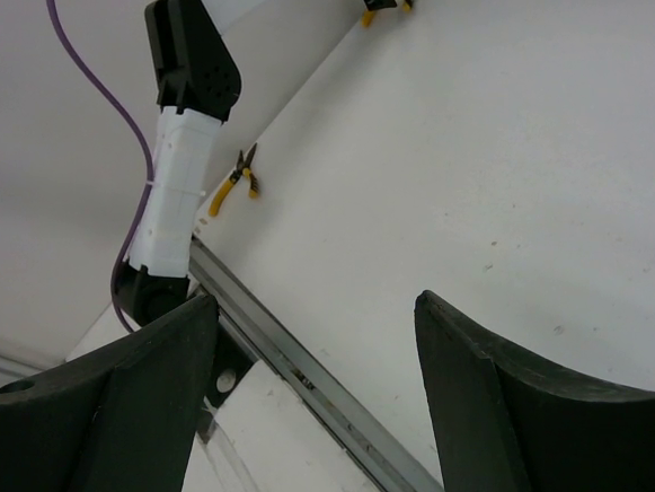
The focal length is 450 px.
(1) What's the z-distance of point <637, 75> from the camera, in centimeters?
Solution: 44.7 cm
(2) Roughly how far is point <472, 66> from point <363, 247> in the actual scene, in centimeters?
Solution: 29.5 cm
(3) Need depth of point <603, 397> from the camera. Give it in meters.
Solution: 0.061 m
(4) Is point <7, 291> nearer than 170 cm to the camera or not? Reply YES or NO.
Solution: YES
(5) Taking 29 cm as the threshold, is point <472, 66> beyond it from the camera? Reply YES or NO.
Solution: YES
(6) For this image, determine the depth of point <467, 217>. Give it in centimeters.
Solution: 47.6 cm
